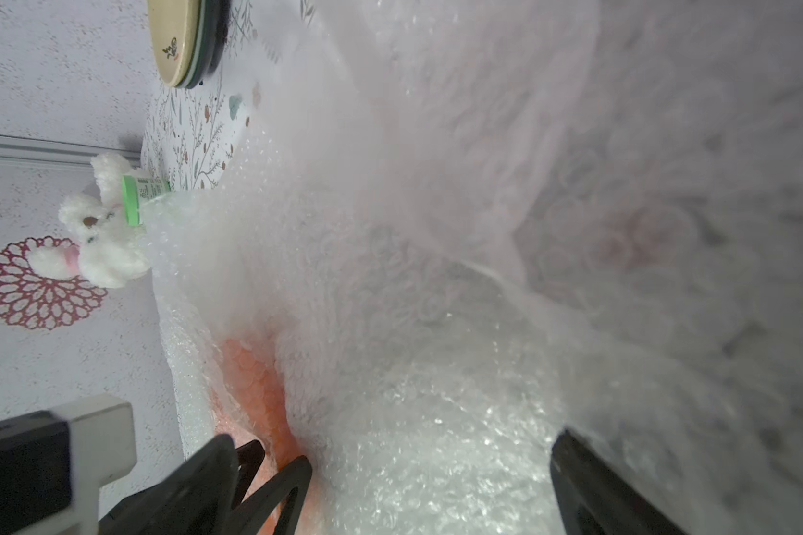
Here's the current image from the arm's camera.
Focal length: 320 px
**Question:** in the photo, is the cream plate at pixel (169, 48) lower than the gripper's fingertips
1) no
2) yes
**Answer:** 1) no

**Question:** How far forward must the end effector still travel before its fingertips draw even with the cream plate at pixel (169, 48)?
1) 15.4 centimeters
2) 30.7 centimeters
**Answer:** 2) 30.7 centimeters

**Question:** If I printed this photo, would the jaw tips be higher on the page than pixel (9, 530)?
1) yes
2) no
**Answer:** 1) yes

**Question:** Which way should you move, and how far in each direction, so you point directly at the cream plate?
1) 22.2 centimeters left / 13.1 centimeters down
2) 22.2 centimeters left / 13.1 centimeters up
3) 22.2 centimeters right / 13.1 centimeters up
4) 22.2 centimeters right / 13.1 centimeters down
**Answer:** 2) 22.2 centimeters left / 13.1 centimeters up

